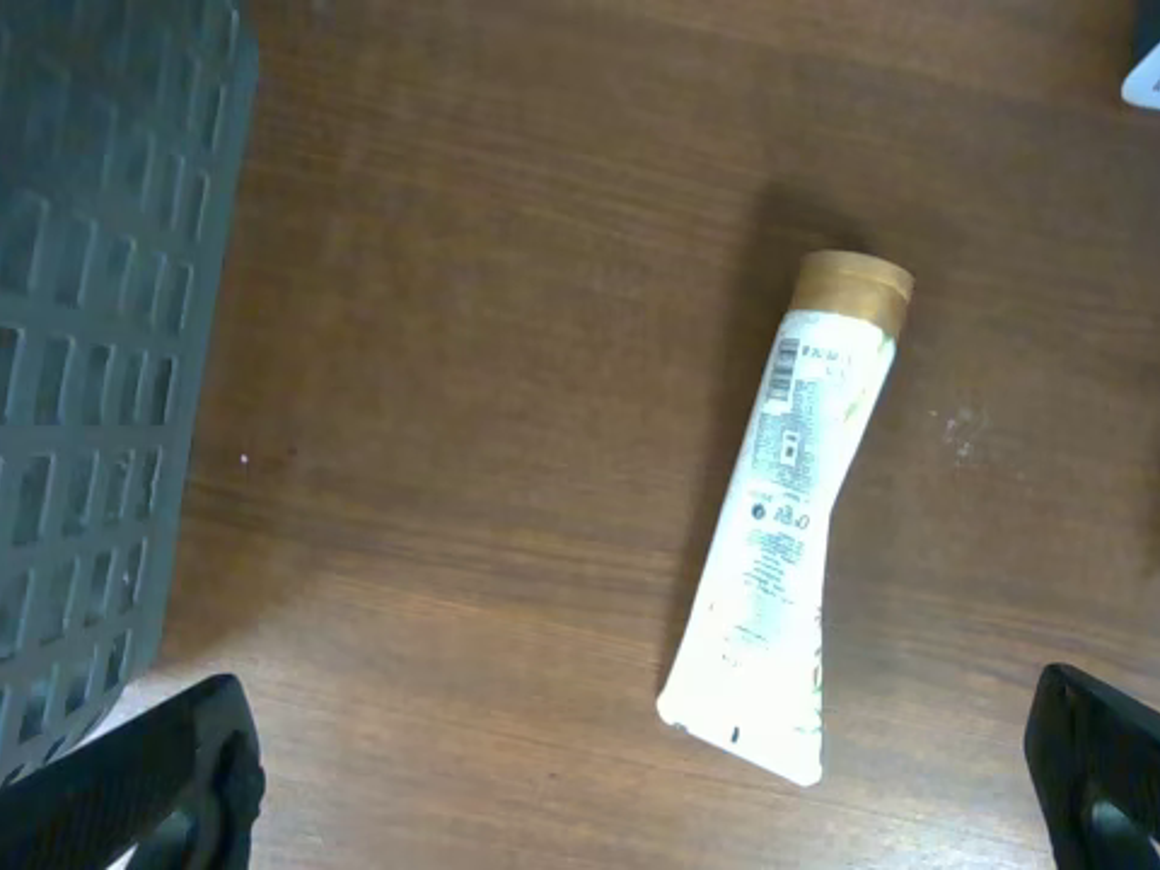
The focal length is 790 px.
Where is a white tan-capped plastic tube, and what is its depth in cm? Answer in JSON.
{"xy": [745, 680], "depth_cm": 32.4}
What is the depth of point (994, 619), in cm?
35.9
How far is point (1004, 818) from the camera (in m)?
0.358
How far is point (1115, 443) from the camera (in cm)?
36.1
